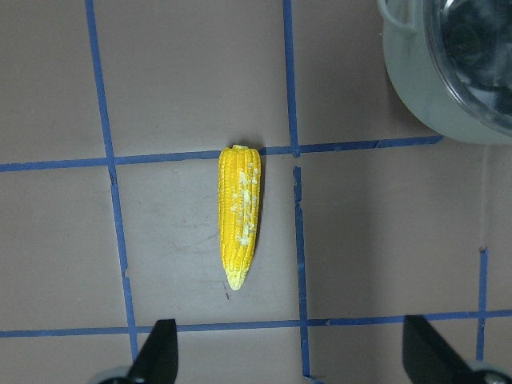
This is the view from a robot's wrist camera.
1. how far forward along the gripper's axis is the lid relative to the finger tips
261 millimeters.
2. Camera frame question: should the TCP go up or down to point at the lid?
Up.
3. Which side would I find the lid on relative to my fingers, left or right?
Right.
